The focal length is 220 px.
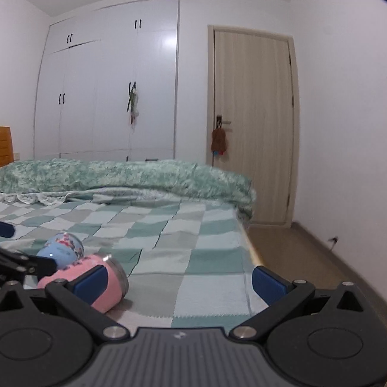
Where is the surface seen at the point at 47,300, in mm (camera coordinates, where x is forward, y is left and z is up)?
(70, 61, -43)

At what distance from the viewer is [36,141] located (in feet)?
6.90

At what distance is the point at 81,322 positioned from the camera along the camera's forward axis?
0.06 m

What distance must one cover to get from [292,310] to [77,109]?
2.52 meters

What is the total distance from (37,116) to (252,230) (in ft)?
9.05

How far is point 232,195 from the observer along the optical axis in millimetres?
955

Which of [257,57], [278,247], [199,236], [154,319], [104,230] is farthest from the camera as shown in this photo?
[257,57]

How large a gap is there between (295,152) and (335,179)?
0.68 m

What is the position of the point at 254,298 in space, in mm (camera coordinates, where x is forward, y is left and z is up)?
(276, -87, -144)

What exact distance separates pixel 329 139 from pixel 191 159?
4.136ft

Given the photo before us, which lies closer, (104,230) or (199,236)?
(199,236)

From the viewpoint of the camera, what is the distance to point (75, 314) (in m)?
0.06

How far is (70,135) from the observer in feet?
6.82

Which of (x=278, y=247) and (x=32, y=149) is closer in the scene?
(x=278, y=247)

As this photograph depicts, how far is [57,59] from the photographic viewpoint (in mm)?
1919

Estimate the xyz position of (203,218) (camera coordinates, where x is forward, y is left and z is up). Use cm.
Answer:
(65.5, -3.0, -7.5)

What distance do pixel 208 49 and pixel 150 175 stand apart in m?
1.69

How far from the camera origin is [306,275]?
1.27 metres

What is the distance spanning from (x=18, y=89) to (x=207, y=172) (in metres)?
2.35

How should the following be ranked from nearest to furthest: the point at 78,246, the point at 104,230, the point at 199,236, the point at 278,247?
the point at 78,246, the point at 199,236, the point at 104,230, the point at 278,247

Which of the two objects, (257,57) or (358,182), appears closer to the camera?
(358,182)

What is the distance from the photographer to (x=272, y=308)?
0.07 m

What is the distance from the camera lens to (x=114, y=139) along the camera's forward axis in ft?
6.79
